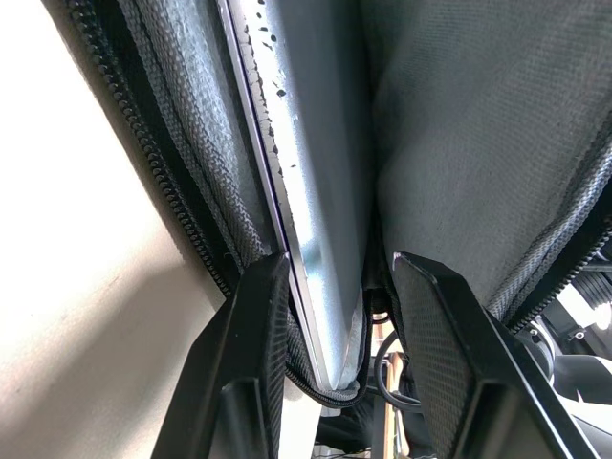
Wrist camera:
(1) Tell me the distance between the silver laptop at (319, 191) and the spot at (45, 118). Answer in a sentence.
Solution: The real-world distance between the silver laptop at (319, 191) and the spot at (45, 118) is approximately 68 mm.
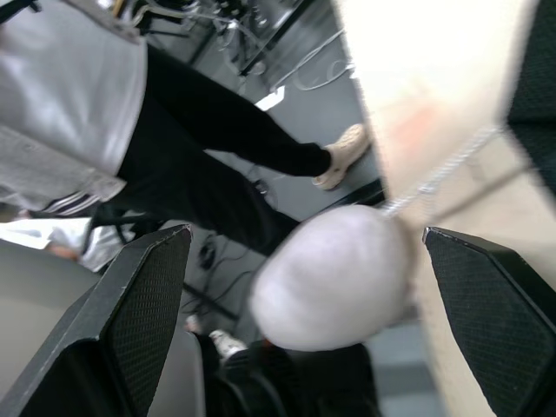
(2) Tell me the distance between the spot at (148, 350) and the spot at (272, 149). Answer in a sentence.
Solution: The real-world distance between the spot at (148, 350) and the spot at (272, 149) is approximately 819 mm.
